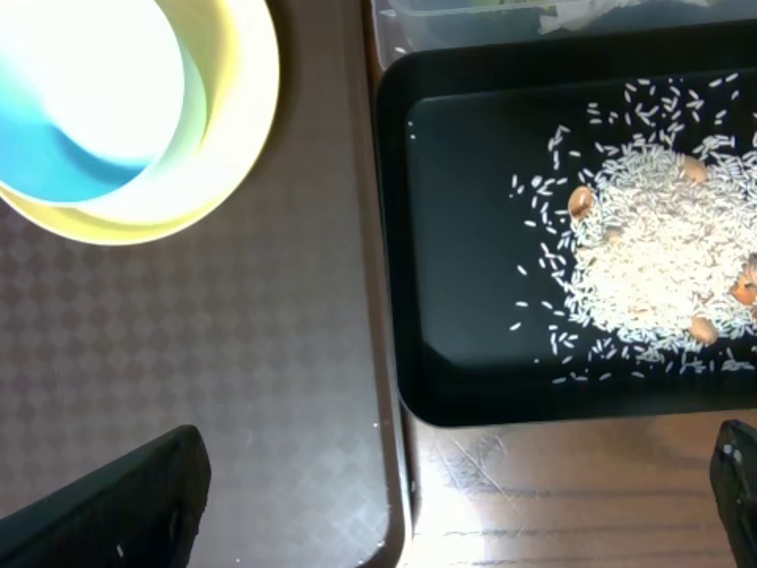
**Question:** how far forward must the claw go to be level with the yellow plate near x=224, y=29
In millimetres, please. Answer in a sentence.
**Answer:** The forward distance from the fingertips along the approach axis to the yellow plate near x=224, y=29 is 240 millimetres.

**Question:** in gripper-cam coordinates, is the yellow plate near x=224, y=29 an up move or a down move? Answer in a sentence.
**Answer:** To line up on the yellow plate near x=224, y=29, the camera view shows the gripper should go up.

**Question:** Should you shift left or right to be lined up with the yellow plate near x=224, y=29? Answer in a sentence.
**Answer:** To center on the yellow plate near x=224, y=29, the arm must translate left.

